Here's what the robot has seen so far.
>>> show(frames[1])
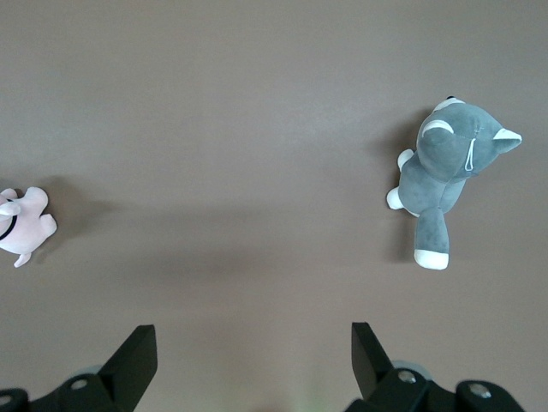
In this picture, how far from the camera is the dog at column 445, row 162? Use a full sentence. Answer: The dog at column 445, row 162 sits 19.0 inches from the camera.
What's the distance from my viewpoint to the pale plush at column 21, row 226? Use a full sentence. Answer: Looking through the camera, the pale plush at column 21, row 226 is about 22.4 inches away.
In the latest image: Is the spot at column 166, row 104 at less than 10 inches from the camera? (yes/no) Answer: no
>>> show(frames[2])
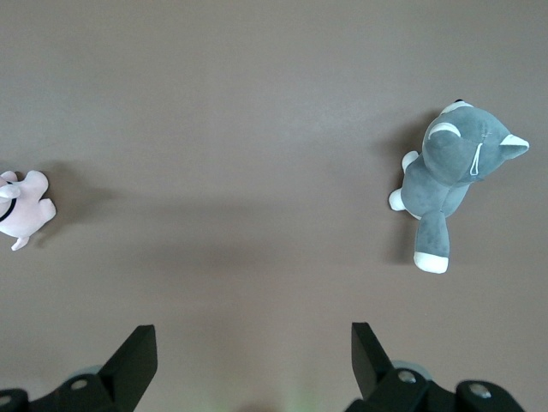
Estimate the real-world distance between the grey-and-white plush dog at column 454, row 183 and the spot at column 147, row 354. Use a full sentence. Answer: The straight-line distance between the grey-and-white plush dog at column 454, row 183 and the spot at column 147, row 354 is 19.6 inches.
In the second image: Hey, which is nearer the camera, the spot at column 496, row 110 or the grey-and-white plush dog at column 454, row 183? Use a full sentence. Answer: For the spot at column 496, row 110 versus the grey-and-white plush dog at column 454, row 183, closer to the camera is the grey-and-white plush dog at column 454, row 183.
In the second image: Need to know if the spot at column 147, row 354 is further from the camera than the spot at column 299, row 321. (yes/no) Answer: no
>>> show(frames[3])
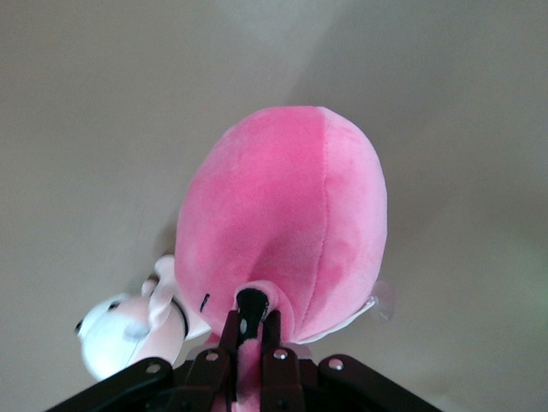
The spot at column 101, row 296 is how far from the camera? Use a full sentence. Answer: By my estimate, the spot at column 101, row 296 is 20.6 inches from the camera.
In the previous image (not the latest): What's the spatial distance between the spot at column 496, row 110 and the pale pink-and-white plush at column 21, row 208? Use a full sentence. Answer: Taking depth into account, the spot at column 496, row 110 and the pale pink-and-white plush at column 21, row 208 are 33.7 inches apart.
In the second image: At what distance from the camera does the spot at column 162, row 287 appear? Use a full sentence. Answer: The range from the camera to the spot at column 162, row 287 is 25.9 inches.
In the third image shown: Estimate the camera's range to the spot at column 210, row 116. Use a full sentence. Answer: The spot at column 210, row 116 is at a depth of 16.3 inches.
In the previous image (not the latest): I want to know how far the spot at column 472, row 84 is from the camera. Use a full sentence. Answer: The spot at column 472, row 84 appears at a camera distance of 23.1 inches.
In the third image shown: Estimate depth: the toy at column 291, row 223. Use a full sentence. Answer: The toy at column 291, row 223 sits 6.3 inches from the camera.
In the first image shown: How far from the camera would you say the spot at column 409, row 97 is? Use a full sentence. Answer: The spot at column 409, row 97 lies at roughly 23.5 inches from the camera.
